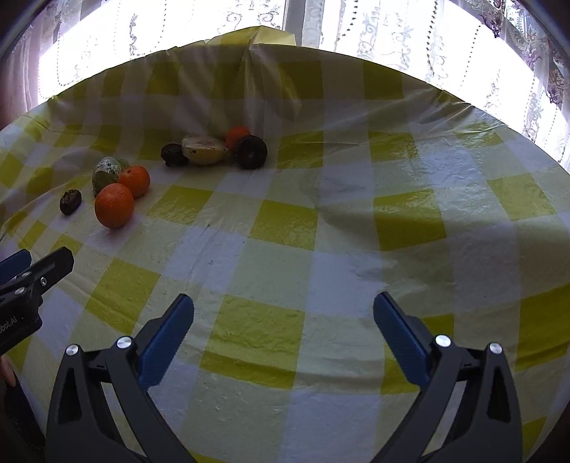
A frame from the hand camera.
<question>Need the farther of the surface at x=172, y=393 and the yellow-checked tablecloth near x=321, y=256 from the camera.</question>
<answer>The yellow-checked tablecloth near x=321, y=256.</answer>
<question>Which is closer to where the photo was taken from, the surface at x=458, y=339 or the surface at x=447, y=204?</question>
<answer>The surface at x=458, y=339.</answer>
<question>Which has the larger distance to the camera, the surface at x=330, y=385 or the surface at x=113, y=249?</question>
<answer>The surface at x=113, y=249.</answer>
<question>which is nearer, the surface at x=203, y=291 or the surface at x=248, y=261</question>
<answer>The surface at x=203, y=291.</answer>
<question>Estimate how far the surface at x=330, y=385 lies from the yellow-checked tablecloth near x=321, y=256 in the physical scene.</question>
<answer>Approximately 0.102 m.</answer>
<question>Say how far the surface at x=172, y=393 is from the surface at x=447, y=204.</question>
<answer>Approximately 0.234 m.</answer>
